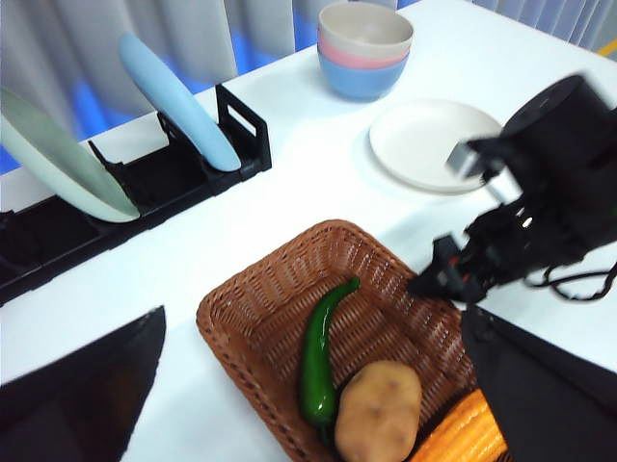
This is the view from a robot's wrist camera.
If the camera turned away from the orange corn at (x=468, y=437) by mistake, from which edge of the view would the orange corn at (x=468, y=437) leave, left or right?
right

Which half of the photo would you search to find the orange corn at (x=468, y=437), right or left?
right

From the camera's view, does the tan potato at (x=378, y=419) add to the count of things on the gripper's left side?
no

